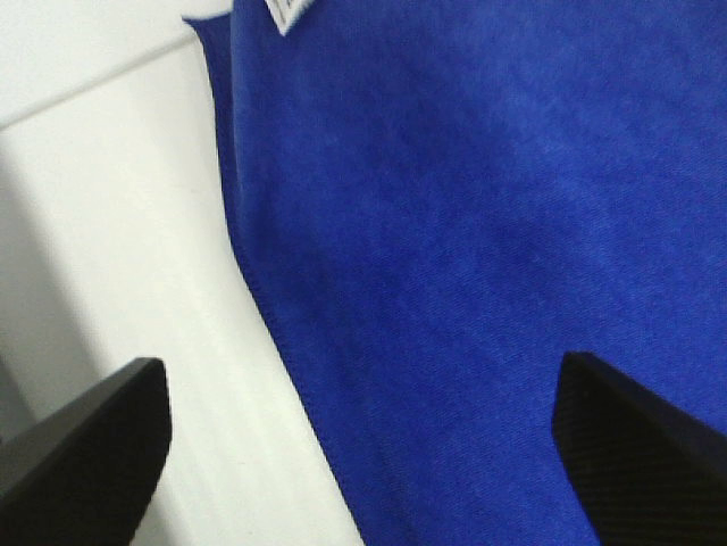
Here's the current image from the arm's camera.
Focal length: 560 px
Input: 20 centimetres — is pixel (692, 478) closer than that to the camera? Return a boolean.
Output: true
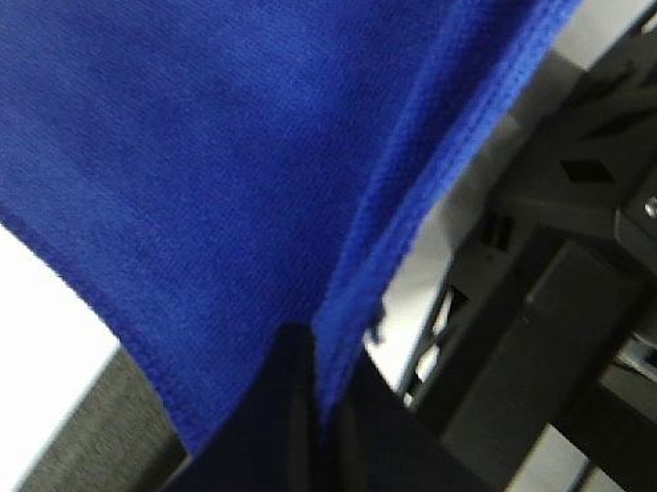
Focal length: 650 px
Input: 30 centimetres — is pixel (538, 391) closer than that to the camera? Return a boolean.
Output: false
